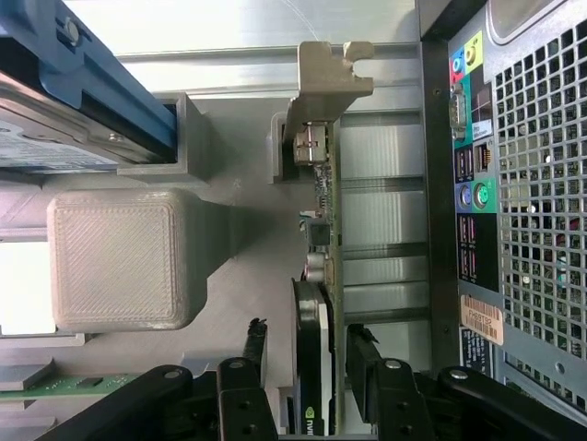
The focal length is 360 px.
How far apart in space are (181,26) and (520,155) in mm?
193

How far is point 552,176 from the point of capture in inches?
5.17

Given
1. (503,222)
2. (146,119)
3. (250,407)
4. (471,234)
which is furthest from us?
(471,234)

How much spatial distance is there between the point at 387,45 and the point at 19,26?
0.644ft

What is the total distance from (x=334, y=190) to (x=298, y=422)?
3.60 inches

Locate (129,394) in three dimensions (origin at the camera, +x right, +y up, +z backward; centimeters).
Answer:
(-4.0, -4.2, -8.6)

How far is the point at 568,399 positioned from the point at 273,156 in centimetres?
15.6

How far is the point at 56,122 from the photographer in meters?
0.10

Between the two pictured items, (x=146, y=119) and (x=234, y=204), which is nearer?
(x=146, y=119)

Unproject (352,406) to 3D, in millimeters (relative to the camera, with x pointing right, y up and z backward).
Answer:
(36, -114, -220)

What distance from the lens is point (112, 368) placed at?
0.21 m

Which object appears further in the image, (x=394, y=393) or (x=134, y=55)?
(x=134, y=55)

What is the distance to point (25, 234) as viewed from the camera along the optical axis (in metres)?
0.19

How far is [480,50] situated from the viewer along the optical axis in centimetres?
17.1

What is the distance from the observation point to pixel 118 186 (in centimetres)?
20.2

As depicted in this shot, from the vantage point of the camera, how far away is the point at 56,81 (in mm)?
83

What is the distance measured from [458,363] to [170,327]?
0.19 meters

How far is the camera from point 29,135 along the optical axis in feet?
0.38

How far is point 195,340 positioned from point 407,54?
0.21 m

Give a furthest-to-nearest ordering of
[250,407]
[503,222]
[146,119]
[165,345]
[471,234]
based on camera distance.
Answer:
[165,345], [471,234], [503,222], [146,119], [250,407]

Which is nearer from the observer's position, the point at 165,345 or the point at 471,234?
the point at 471,234

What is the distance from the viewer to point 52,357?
0.20m

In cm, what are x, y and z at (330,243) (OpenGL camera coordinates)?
(1.4, -0.9, -13.7)
